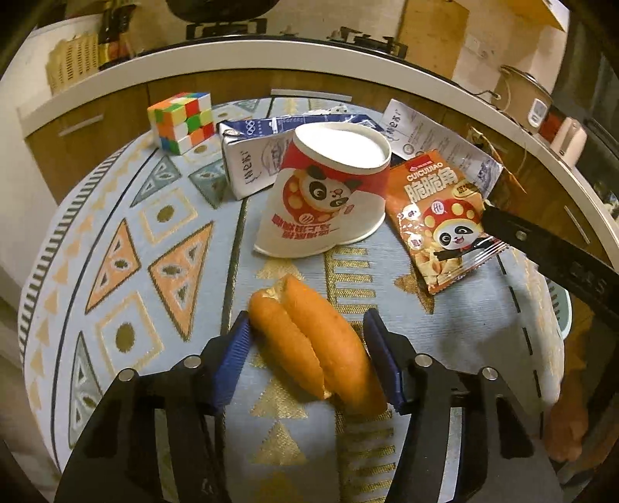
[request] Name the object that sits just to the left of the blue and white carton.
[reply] The colourful puzzle cube
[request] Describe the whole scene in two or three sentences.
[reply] A gripper with two dark fingers reaches over a patterned table in what looks like a kitchen. On the table are an orange-brown bread-like item, a red and white paper cup with a panda on it, an orange snack packet, a blue and white carton and a colourful puzzle cube. Behind the table are a counter with a stove and wooden cabinets.
[request] Along the viewing direction, how far away is the spot at pixel <335, 99>? Report lengths in metres. Tell me briefly.
[reply] Estimated at 0.354m.
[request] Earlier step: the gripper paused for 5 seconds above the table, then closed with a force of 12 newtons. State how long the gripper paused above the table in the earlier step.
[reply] The gripper paused for 5 seconds.
[request] Is the tipped red-and-white paper cup near <329, 197> less than 0.2m from the camera?
[reply] Yes.
[request] Which has the larger depth value, the colour cube near <182, 122> or the milk carton near <252, 163>? Tell me briefly.
[reply] Looks like the colour cube.
